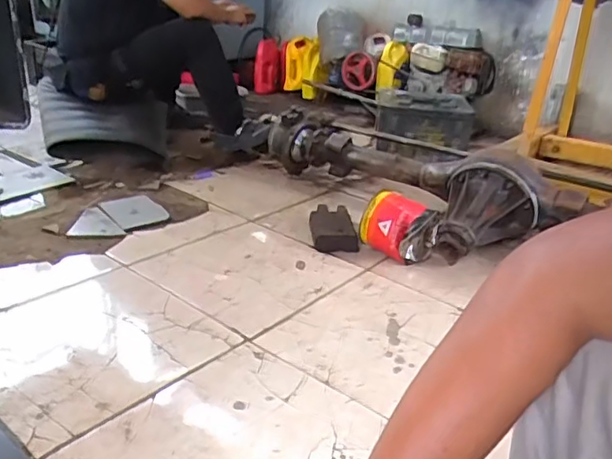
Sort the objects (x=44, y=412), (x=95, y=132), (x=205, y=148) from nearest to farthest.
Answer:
(x=44, y=412), (x=95, y=132), (x=205, y=148)

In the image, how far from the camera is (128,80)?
180.1 centimetres

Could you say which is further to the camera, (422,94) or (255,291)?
(422,94)

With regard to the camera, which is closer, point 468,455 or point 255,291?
point 468,455

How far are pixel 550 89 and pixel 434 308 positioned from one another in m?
1.354

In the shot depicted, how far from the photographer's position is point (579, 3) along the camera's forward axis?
1.879 meters

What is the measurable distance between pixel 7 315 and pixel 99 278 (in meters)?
0.189

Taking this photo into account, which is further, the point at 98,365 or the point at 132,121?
the point at 132,121

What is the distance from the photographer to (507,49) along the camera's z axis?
7.639 feet

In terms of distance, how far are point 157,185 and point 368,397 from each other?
3.592ft

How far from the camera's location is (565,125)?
216.4 cm

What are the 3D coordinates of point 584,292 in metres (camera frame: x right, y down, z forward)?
(0.147, 0.034, 0.286)

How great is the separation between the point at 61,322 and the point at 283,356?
0.417 metres

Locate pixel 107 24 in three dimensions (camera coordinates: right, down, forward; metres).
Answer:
(-0.584, -0.606, 1.668)

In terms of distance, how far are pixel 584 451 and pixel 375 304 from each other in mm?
925

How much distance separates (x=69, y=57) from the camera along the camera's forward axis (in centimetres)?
171.8

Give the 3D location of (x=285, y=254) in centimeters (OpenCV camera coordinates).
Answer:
(-5.0, 6.3, 141.7)

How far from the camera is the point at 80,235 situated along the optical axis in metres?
1.395

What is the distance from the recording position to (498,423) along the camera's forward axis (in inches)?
12.49

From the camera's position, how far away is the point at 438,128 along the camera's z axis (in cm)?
219.1

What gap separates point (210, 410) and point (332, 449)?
0.202 m

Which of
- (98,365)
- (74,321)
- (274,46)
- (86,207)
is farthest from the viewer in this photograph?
(274,46)

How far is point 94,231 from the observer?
4.657 feet
